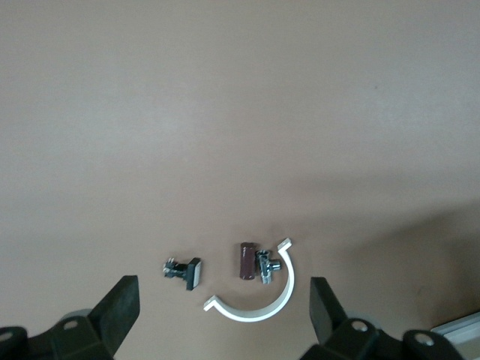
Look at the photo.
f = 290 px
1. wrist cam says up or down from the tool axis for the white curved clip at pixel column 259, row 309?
down
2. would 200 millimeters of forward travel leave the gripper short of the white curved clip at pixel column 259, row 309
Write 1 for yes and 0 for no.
1
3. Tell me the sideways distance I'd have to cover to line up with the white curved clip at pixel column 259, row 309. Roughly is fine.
41 millimeters to the right
